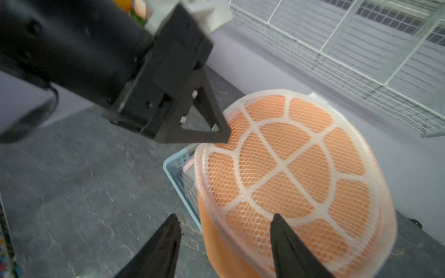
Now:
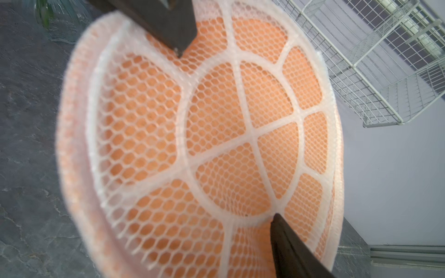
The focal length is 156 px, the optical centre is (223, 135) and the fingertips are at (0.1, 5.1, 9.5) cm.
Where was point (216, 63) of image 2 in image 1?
[246, 136]
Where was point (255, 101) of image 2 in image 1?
[279, 143]
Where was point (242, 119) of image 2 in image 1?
[272, 158]
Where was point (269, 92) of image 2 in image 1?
[286, 134]
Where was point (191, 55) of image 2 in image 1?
[232, 139]
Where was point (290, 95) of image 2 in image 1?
[304, 129]
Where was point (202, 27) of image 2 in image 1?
[232, 124]
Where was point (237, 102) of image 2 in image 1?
[264, 150]
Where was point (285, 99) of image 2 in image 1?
[301, 133]
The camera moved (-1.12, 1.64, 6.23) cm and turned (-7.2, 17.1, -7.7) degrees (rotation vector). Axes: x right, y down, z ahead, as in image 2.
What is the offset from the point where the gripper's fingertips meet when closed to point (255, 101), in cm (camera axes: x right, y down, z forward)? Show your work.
In image 1: (279, 143)
Lens distortion: small, but non-square pixels can throw off triangulation
Depth by eye ≈ 9.6 cm
Right of the camera ≈ 2.0 cm
Down from the camera ≈ -1.9 cm
From the fingertips = (right, down, depth) − fingertips = (2.0, -1.9, 9.6) − (0.1, 5.1, 9.5) = (1.9, -7.0, 0.1) cm
Is that point where the fingertips would close? no
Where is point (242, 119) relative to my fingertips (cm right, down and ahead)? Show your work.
In image 1: (272, 158)
Lens distortion: small, but non-square pixels can throw off triangulation
Depth by eye ≈ 8.9 cm
Right of the camera = (x − centre x) × depth / focal length = (242 − 223) × 8.9 / 156 = 1.1 cm
Down from the camera = (y − centre y) × depth / focal length = (119 − 135) × 8.9 / 156 = -0.9 cm
From the fingertips = (right, down, depth) − fingertips = (1.1, -0.9, 8.9) − (0.1, 5.1, 9.5) = (1.0, -6.0, -0.6) cm
Is that point where the fingertips would close? no
